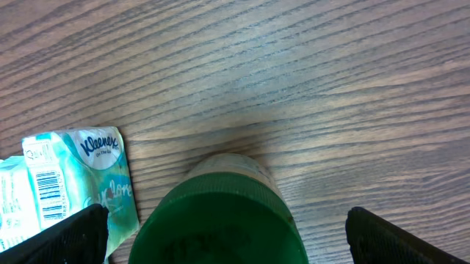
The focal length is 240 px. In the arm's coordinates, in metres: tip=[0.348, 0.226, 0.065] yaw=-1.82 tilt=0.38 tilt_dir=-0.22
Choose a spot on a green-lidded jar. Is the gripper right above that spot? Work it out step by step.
Green-lidded jar: at (219, 222)
Spot straight below the gripper: (232, 218)
Error right in the image ≈ -0.004 m
Error up in the image ≈ 0.006 m
Image right, in the arm's axes = (cos(yaw), sin(yaw)) = (cos(-1.82), sin(-1.82)) = (-0.247, -0.969)
Image up, in the arm's axes = (-sin(yaw), cos(yaw)) = (0.969, -0.247)
Move = error right * image right + error up * image up = -0.004 * (-0.247, -0.969) + 0.006 * (0.969, -0.247) = (0.007, 0.002) m
Goal = tip + move = (0.348, 0.226) + (0.007, 0.002) = (0.355, 0.228) m
Length of the move = sqrt(0.007^2 + 0.002^2) = 0.007 m
Lined up (within 0.02 m)? 0.007 < 0.02, so yes
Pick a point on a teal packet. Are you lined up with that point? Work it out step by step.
Teal packet: at (76, 160)
Spot straight below the gripper: (232, 218)
Error right in the image ≈ -0.082 m
Error up in the image ≈ 0.017 m
Image right, in the arm's axes = (cos(yaw), sin(yaw)) = (cos(-1.82), sin(-1.82)) = (-0.247, -0.969)
Image up, in the arm's axes = (-sin(yaw), cos(yaw)) = (0.969, -0.247)
Move = error right * image right + error up * image up = -0.082 * (-0.247, -0.969) + 0.017 * (0.969, -0.247) = (0.037, 0.075) m
Goal = tip + move = (0.348, 0.226) + (0.037, 0.075) = (0.385, 0.301) m
Length of the move = sqrt(0.037^2 + 0.075^2) = 0.084 m
Lined up (within 0.02 m)? 0.084 >= 0.02, so no
